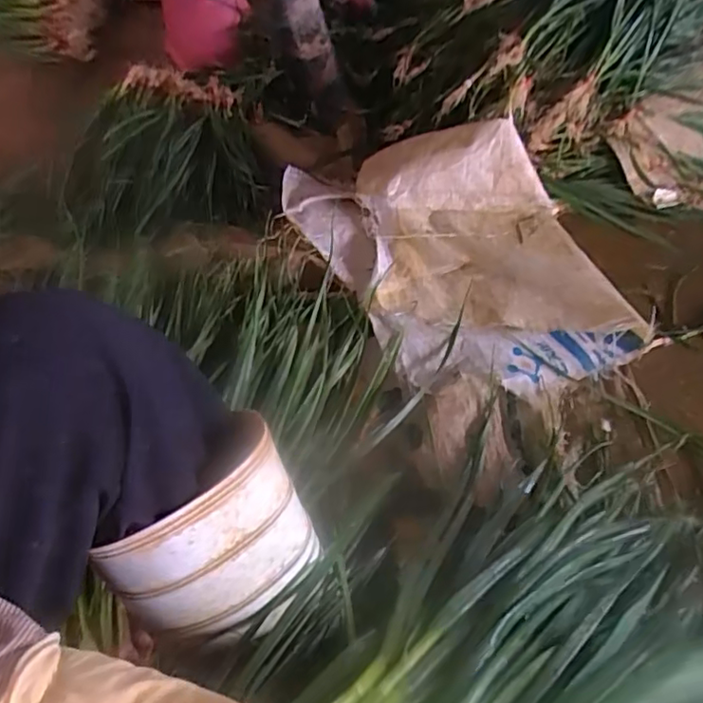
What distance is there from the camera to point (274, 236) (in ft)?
3.155

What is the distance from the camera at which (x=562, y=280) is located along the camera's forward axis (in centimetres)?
90.9

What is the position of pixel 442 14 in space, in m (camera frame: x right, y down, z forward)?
(0.151, -0.557, 1.021)

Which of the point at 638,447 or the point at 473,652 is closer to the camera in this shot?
the point at 473,652

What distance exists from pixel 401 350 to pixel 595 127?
520 millimetres

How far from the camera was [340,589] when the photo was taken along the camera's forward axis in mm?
478

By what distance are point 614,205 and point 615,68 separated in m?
0.213

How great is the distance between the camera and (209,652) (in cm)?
44.4

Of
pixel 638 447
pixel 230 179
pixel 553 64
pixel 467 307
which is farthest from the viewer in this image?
pixel 230 179

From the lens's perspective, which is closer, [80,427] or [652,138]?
[80,427]

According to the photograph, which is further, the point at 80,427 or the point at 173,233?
the point at 173,233

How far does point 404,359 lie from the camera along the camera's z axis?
0.839 meters

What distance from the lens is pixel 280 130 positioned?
4.176ft

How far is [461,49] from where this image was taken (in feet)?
3.382

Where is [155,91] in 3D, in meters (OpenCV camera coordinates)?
(-0.444, -0.588, 1.397)

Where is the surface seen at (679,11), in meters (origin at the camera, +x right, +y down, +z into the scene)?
(0.536, -0.555, 1.010)

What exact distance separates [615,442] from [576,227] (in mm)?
417

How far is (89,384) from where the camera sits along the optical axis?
332 mm

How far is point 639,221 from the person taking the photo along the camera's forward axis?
1.033 meters

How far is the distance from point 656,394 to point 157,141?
0.972 metres

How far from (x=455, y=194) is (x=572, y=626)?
0.670m

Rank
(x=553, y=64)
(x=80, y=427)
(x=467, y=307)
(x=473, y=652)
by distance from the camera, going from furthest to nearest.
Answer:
(x=553, y=64), (x=467, y=307), (x=473, y=652), (x=80, y=427)

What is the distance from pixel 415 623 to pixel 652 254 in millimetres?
767
